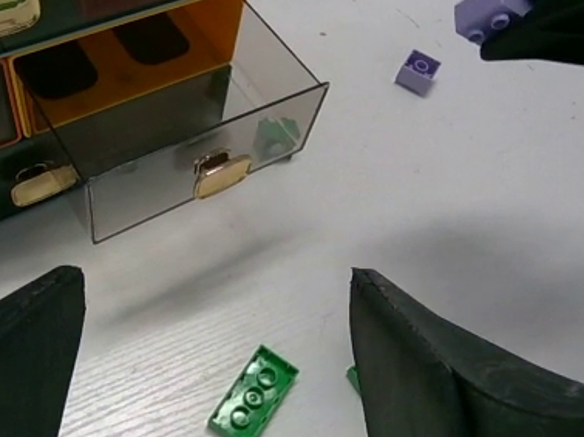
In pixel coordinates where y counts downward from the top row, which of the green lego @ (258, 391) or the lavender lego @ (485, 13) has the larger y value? The green lego
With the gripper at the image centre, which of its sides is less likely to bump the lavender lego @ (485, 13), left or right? Left
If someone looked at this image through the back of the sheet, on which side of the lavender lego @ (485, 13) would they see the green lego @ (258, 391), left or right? Right
